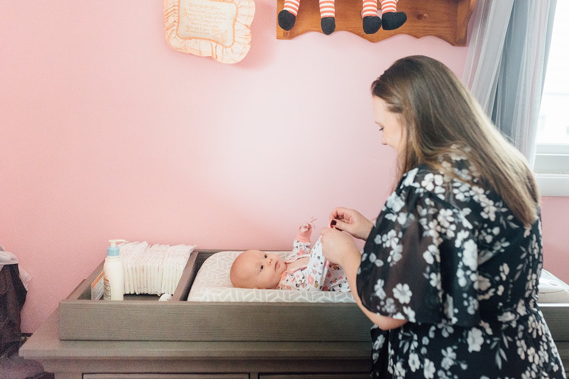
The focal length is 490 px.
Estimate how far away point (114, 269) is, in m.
1.591
